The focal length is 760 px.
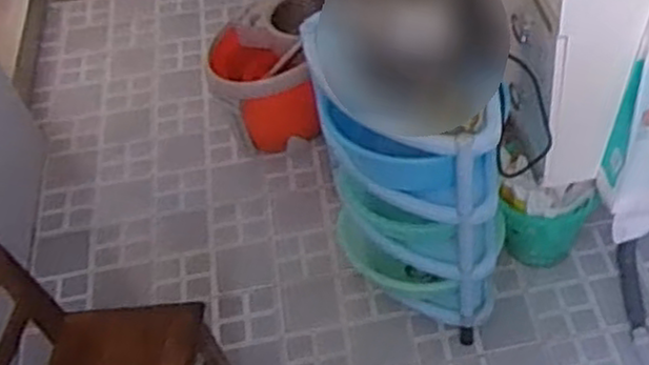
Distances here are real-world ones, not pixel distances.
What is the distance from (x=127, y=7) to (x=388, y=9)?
5.511 feet

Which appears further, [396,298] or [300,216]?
[300,216]

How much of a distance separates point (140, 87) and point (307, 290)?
0.930 metres

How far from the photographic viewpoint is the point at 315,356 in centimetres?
168.5

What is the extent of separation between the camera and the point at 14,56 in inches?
103.53

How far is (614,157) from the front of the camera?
1.351 m

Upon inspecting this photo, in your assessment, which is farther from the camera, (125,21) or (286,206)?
(125,21)

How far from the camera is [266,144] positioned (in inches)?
82.17

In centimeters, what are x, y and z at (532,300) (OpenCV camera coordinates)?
(47.8, 26.9, 168.6)

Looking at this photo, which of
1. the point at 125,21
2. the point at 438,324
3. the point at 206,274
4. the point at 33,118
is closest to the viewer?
the point at 438,324

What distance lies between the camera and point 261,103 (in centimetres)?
203.9

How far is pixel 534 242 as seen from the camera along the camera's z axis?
5.594 feet

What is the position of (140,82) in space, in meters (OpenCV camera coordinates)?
(-0.530, -0.288, 2.409)

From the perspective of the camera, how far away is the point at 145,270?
6.366 feet

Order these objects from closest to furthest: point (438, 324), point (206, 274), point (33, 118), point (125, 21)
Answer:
point (438, 324)
point (206, 274)
point (33, 118)
point (125, 21)

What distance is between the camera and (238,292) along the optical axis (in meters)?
1.822

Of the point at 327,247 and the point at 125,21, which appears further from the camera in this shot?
the point at 125,21

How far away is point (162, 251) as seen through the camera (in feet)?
6.476

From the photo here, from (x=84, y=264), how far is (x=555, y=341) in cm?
114.6

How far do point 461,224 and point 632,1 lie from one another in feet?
1.541

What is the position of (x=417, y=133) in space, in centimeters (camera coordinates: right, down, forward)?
(16.0, -8.4, 130.2)

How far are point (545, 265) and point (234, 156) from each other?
2.819 ft

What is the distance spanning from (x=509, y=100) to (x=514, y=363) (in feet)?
1.918
